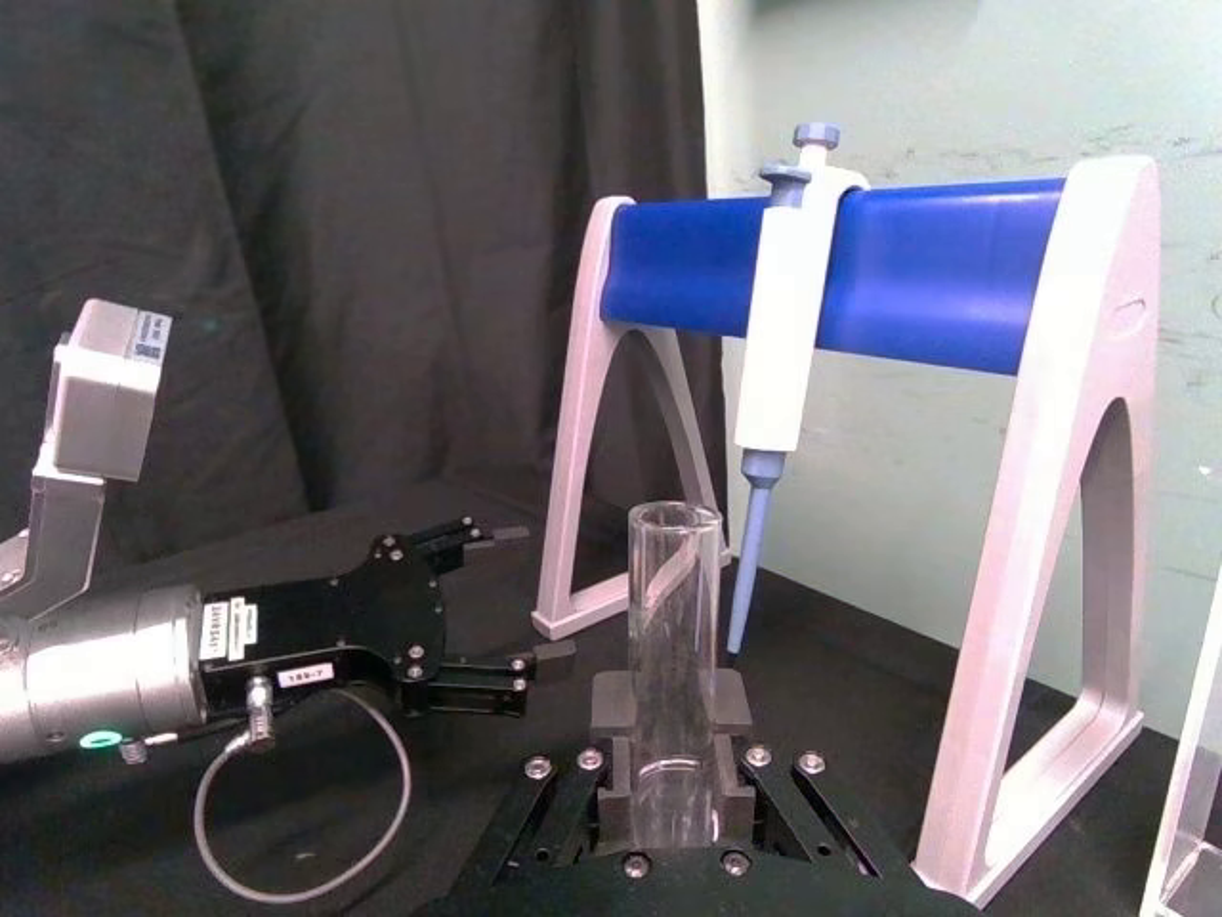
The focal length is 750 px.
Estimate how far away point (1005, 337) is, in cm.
26.9
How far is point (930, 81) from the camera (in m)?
0.663
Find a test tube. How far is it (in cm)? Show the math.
Position in the image: (673, 535)
Edge pixels: (632, 674), (712, 675)
Apparent size = sqrt((712 - 632)^2 + (675 - 674)^2) = 80 px
Physical size: about 1.5 cm
Distance = focal length * physical size / apparent size = 750 * 1.5 / 80 = 14.1 cm
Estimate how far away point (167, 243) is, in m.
0.601
